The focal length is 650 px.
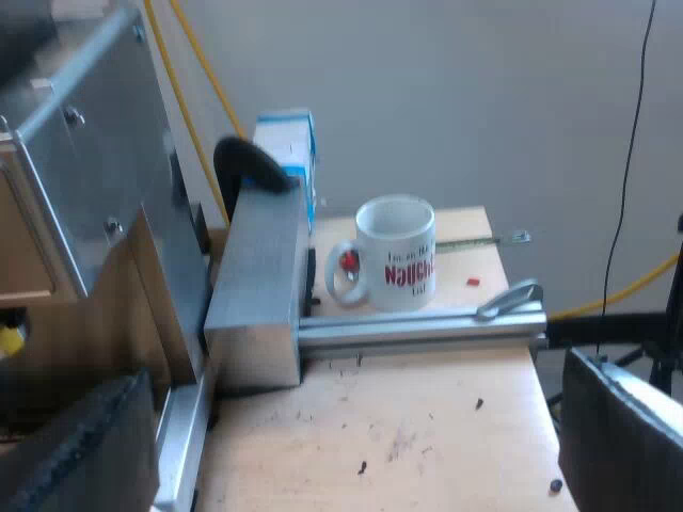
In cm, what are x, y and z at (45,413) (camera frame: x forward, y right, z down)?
(54.3, -25.2, 12.1)

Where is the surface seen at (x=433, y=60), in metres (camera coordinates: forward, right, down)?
(1.221, 0.154, -0.387)

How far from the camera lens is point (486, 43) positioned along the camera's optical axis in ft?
3.947

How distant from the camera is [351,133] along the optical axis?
4.351ft

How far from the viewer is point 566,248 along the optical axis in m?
1.486

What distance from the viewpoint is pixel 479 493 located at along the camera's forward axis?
19.87 inches

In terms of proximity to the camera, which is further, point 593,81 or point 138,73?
point 593,81

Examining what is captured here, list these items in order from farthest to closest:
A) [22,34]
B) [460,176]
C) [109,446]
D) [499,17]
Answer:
[460,176]
[499,17]
[22,34]
[109,446]

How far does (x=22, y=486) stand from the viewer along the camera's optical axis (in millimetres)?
68

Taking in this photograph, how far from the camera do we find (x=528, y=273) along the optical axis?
1.527 meters

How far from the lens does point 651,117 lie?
4.251 ft

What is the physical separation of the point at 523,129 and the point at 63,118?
3.602 ft

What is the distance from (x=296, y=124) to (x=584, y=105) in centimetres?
65.2

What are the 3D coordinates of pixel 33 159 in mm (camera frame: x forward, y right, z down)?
(322, -155, -53)

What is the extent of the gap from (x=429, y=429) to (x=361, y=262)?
7.51 inches

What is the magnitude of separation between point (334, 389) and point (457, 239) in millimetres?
275

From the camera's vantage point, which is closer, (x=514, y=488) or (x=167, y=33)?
(x=514, y=488)

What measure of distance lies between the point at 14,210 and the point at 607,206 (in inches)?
51.66

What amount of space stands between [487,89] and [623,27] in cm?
25.9

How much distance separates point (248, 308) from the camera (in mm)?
583

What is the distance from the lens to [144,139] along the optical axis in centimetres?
47.1

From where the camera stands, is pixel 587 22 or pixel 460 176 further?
pixel 460 176

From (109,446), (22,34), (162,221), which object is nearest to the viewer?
(109,446)
